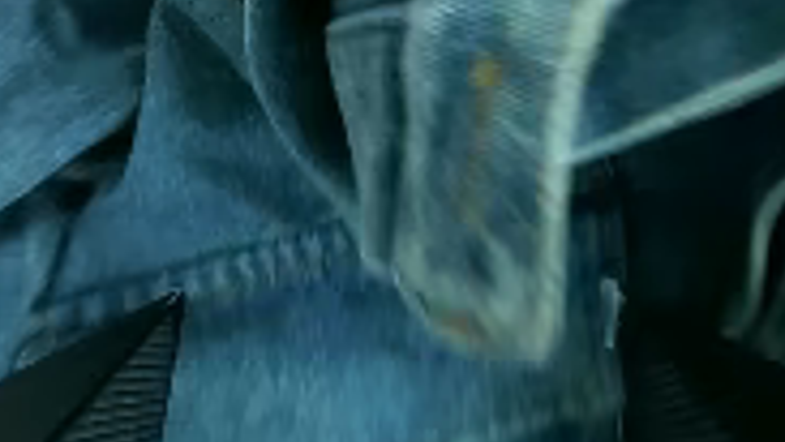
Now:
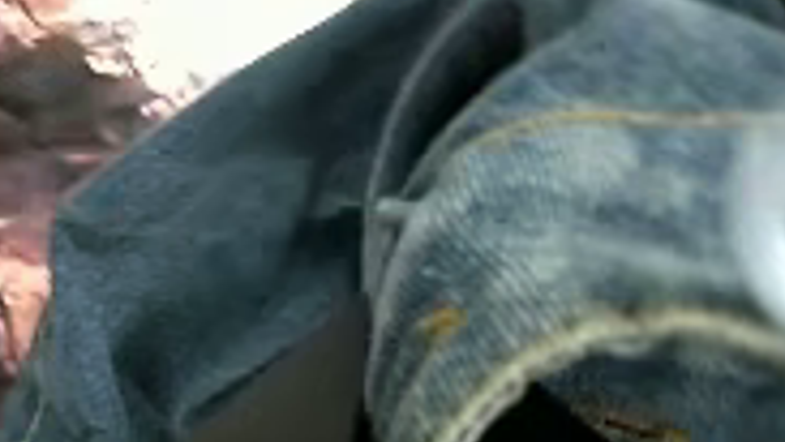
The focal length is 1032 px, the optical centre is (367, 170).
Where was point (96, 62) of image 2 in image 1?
out of view
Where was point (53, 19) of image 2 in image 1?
out of view
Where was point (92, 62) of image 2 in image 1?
out of view
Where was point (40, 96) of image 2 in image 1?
out of view
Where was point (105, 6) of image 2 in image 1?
out of view
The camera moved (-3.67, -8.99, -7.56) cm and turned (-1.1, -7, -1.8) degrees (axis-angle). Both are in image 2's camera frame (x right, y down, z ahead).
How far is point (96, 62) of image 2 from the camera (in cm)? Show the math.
Same point in image 1: out of view, so can't triangulate
Depth ≈ 35.0 cm
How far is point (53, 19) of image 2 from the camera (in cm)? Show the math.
Same point in image 1: out of view, so can't triangulate
Depth ≈ 34.9 cm
